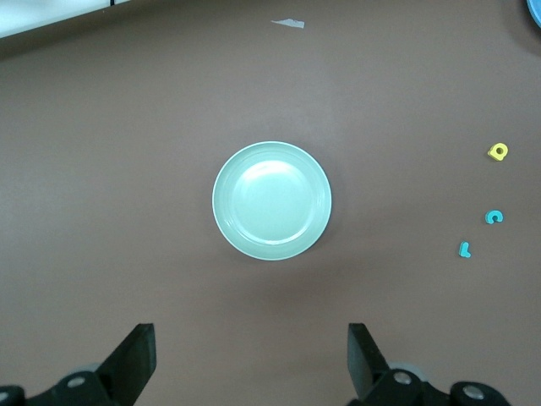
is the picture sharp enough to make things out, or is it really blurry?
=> it's sharp enough to make things out clearly.
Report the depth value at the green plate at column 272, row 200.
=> Around 56.1 cm.
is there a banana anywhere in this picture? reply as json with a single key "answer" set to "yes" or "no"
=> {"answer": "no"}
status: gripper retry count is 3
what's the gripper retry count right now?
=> the gripper retry count is 3.
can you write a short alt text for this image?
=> a pale green plate on a brownish-grey surface, with a few small colourful pieces off to the right and dark gripper parts at the bottom.
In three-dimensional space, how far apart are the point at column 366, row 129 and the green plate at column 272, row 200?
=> About 19.6 cm, straight-line.
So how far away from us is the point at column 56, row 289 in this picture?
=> That's 60.9 cm.
